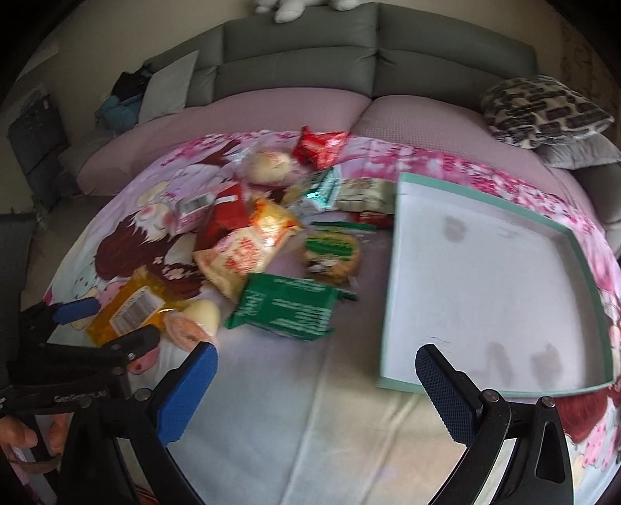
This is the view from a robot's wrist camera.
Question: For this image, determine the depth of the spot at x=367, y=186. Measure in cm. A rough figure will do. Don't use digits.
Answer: twenty-five centimetres

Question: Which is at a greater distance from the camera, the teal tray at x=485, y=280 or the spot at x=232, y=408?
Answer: the teal tray at x=485, y=280

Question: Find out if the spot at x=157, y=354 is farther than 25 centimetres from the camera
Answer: no

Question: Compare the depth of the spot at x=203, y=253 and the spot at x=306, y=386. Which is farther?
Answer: the spot at x=203, y=253

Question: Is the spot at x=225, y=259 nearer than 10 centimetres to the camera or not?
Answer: no

